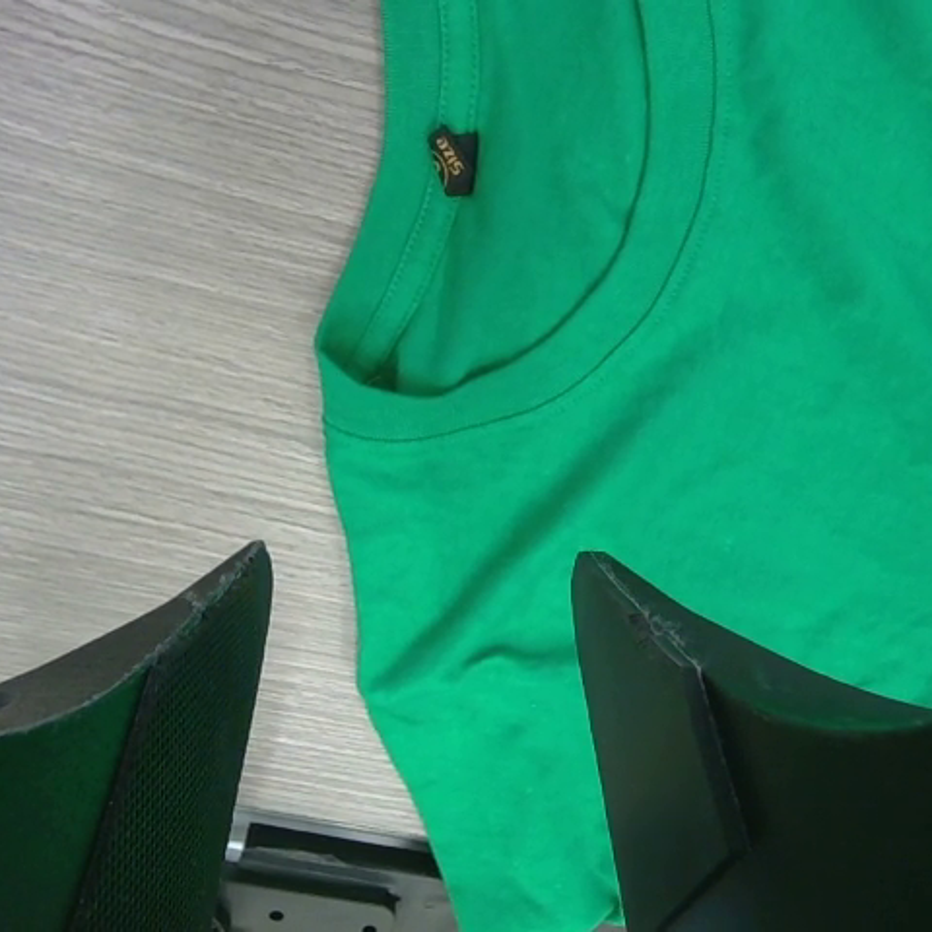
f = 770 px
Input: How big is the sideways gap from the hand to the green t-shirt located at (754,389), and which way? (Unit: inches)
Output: 4.1 inches to the right
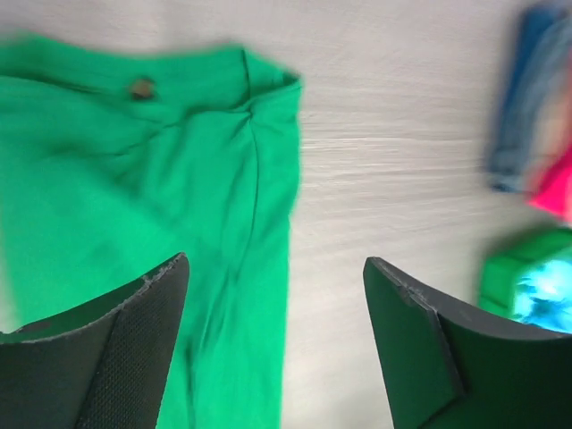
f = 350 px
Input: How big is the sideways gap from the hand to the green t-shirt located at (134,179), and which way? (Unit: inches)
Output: 4.1 inches to the left
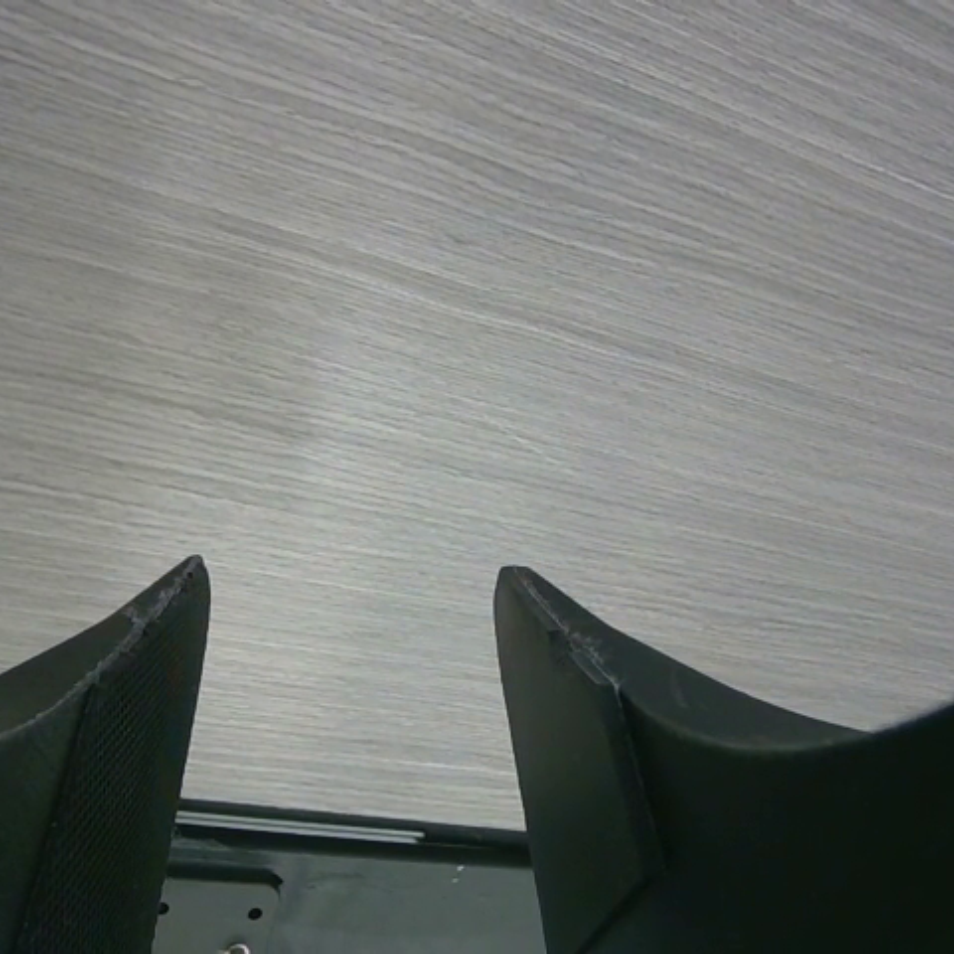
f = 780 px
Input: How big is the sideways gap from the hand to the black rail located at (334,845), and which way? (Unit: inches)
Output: 0.6 inches to the left
